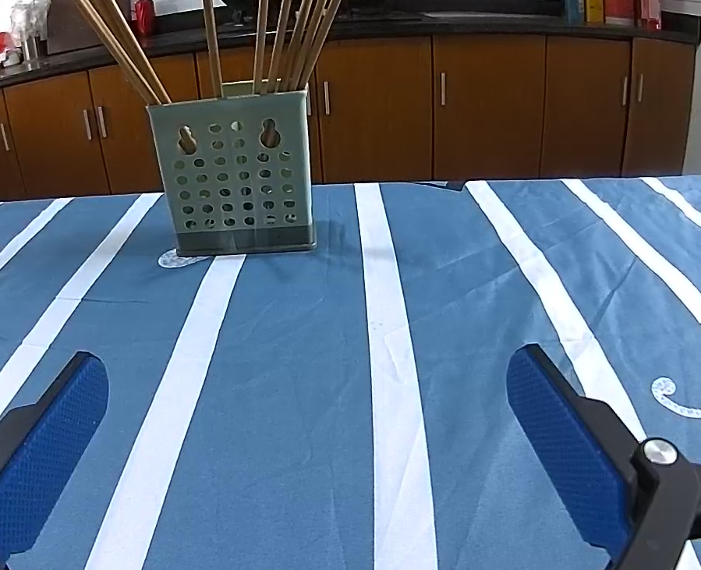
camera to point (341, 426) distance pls 25.8 centimetres
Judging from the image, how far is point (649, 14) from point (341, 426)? 196.7 centimetres
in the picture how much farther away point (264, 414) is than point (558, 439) 17.5 centimetres
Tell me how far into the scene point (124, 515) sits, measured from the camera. 20.1 centimetres
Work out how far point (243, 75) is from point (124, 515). 140.3 centimetres
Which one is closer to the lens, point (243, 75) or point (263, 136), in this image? Point (263, 136)
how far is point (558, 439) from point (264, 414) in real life 20.1 centimetres
